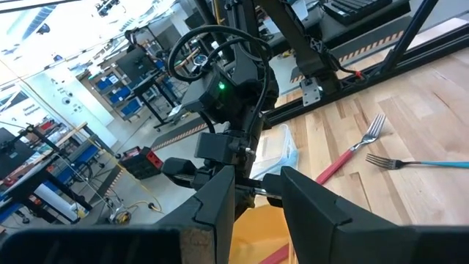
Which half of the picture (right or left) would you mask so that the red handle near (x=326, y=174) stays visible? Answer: left
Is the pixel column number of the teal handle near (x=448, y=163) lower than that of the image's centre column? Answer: no
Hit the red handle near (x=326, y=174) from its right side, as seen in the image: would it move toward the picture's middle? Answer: yes
